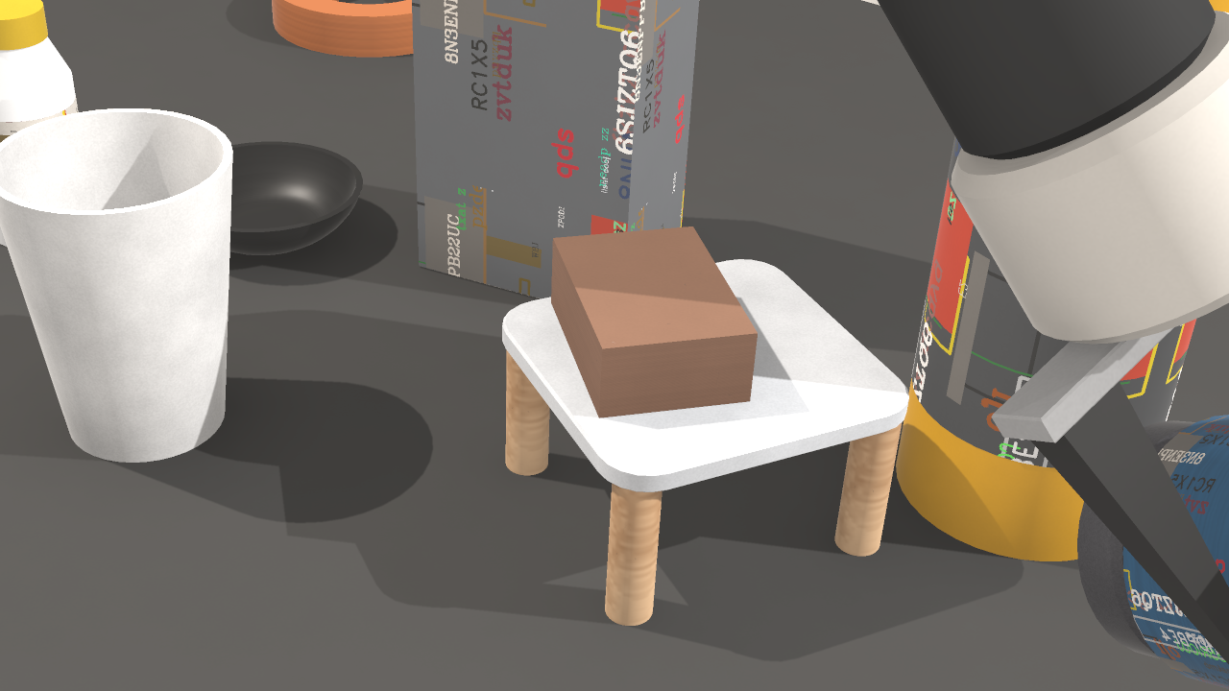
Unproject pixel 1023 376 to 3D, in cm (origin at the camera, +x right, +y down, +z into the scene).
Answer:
(13.1, 1.0, 49.8)

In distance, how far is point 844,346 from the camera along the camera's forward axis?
0.527 m

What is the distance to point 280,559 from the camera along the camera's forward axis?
20.35 inches

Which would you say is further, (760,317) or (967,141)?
(760,317)

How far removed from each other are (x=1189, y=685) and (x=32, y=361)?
17.21 inches

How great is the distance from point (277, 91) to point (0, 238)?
19.6 cm

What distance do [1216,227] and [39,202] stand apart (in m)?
0.410

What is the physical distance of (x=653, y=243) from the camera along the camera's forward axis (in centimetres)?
52.8

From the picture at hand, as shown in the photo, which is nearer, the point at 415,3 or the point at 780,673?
the point at 780,673

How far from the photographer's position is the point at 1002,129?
0.289 metres

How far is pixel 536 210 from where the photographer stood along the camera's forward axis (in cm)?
64.1

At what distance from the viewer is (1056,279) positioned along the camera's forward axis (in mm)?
296

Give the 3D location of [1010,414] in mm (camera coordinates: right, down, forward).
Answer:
(76, 13, 300)

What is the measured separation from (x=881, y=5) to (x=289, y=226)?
407mm

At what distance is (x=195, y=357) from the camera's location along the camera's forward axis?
543 millimetres

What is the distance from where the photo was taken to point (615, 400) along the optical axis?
0.483m

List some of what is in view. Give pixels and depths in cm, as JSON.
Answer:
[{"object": "cup", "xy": [125, 272], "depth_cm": 50.5}, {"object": "block", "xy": [651, 321], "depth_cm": 48.6}]
